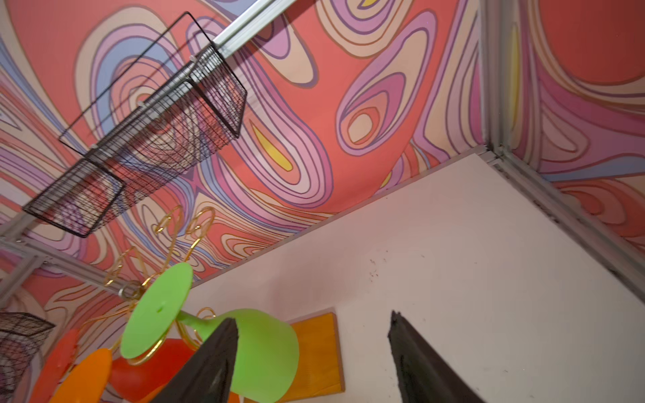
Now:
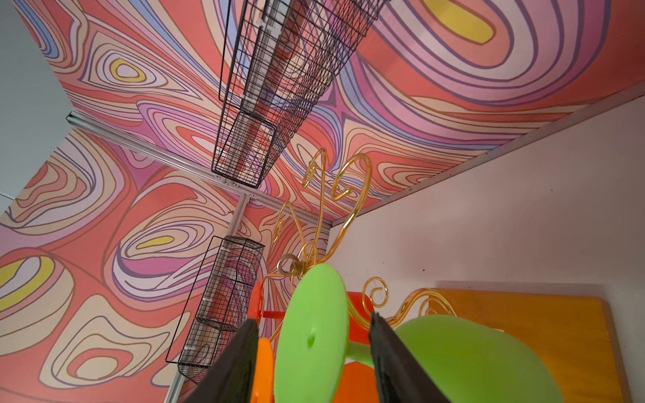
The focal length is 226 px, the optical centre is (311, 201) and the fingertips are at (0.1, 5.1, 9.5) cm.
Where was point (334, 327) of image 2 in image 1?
[179, 298]
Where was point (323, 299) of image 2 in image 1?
[175, 283]
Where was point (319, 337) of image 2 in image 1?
[167, 306]
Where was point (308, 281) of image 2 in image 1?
[165, 276]
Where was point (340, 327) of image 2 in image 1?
[182, 296]
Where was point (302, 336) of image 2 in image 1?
[153, 308]
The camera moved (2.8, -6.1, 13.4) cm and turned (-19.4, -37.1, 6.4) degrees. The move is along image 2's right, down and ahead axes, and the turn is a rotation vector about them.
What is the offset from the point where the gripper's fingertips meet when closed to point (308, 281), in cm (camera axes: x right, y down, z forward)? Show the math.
Match in image 1: (165, 276)
Lens distortion: small
With the camera's turn undone = (165, 276) rotated by (19.4, 37.1, -6.4) degrees = (335, 195)
Parallax in y = 195 − 281 = -86 px
Pixels from centre = 195 − 201 = -6 px
Depth = (focal length × move down − pixels from centre × move ahead) / parallax = (226 × (-6.1) − (-6) × 13.4) / (-86) = (-1378.6 − (-80.4)) / (-86) = -1298.2 / (-86) = 15.1 cm
Right of the camera ≈ -0.2 cm
Down from the camera ≈ 5.0 cm
From the fingertips = (right, down, depth) − fingertips = (-0.2, 5.0, 15.1) − (0.1, 5.1, 9.5) = (-0.3, -0.1, 5.6) cm
Between the fingers? no
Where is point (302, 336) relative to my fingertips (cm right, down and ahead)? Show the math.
Match in image 1: (153, 308)
Lens distortion: small
With the camera's turn undone = (153, 308) rotated by (19.4, 37.1, -6.4) degrees = (331, 218)
Parallax in y = 218 − 336 = -118 px
Pixels from centre = 218 − 201 = 17 px
Depth = (focal length × move down − pixels from centre × move ahead) / parallax = (226 × (-6.1) − 17 × 13.4) / (-118) = (-1378.6 − 227.8) / (-118) = -1606.4 / (-118) = 13.6 cm
Right of the camera ≈ -0.5 cm
Down from the camera ≈ 7.6 cm
From the fingertips = (right, down, depth) − fingertips = (-0.5, 7.6, 13.6) − (0.1, 5.1, 9.5) = (-0.6, 2.5, 4.1) cm
Between the fingers? no
